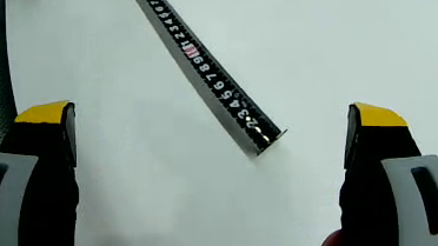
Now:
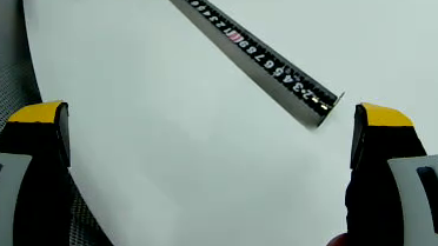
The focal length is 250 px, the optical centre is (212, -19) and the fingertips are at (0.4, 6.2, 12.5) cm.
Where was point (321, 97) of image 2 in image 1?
[264, 128]
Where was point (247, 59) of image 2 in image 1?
[198, 78]
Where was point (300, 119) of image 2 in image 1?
[243, 146]
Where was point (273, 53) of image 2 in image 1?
[225, 74]
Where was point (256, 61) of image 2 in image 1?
[206, 81]
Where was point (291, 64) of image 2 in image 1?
[240, 88]
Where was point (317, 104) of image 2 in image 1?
[259, 134]
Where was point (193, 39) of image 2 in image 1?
[152, 46]
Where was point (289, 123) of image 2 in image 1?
[229, 147]
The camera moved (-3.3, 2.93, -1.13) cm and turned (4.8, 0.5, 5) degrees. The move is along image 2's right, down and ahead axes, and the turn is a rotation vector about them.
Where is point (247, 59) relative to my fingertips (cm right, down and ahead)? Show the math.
Match in image 1: (198, 78)
Lens distortion: small
Without the rotation = (198, 78) rotated by (-4.8, -0.5, -5) degrees = (205, 104)
Disparity in y = 104 - 59 = 45 px
Pixels from centre = 104 - (-19) = 123 px
Depth = (focal length * move down - pixels from centre * move ahead) / disparity = (250 * 2.93 - 123 * (-1.13)) / 45 = (732.5 - (-138.99)) / 45 = 871.49 / 45 = 19.4 cm
Right of the camera: about 2.9 cm
Down from the camera: about 6.3 cm
Offset = (right, down, depth) - fingertips = (2.9, 6.3, 19.4) - (0.4, 6.2, 12.5) = (2.5, 0.1, 6.9) cm
If I closed now, would that point be between the fingertips? no
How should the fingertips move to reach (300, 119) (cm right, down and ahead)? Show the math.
Match in image 1: (243, 146)
Lens distortion: too large to triangulate
Depth by eye: about 15.3 cm
Right of the camera: about 6.4 cm
Down from the camera: about 10.0 cm
Offset = (right, down, depth) - fingertips = (6.4, 10.0, 15.3) - (0.4, 6.2, 12.5) = (6.0, 3.8, 2.8) cm
If I closed now, would that point be between the fingertips? no
